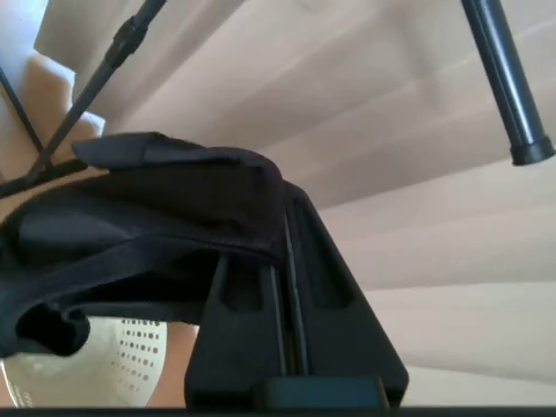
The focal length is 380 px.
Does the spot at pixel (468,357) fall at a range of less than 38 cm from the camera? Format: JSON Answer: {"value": false}
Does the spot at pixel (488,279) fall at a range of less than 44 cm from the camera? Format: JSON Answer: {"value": false}
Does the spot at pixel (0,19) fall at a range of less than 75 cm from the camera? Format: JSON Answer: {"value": false}
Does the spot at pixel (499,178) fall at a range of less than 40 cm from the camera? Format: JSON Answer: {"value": false}
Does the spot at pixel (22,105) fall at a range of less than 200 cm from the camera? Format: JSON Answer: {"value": true}
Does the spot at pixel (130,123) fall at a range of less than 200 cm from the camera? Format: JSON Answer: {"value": true}
